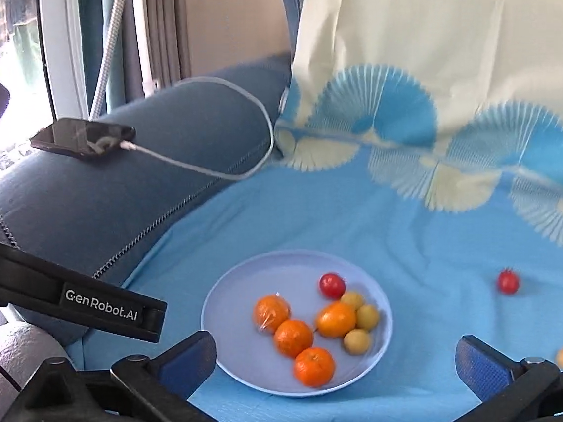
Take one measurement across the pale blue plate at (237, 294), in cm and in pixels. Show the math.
Real size ≈ 19.7 cm
Edge pixels: (200, 323), (394, 323)
Size in the image = 394 − 200 = 194 px
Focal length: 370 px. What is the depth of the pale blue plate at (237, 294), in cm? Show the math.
Depth = focal length × real size ÷ size in the image = 370 × 19.7 ÷ 194 = 37.6 cm
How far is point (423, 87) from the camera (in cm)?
63.8
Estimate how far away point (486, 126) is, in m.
0.620
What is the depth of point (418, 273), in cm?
46.6
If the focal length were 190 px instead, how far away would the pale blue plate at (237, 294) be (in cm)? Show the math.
Depth = focal length × real size ÷ size in the image = 190 × 19.7 ÷ 194 = 19.3 cm
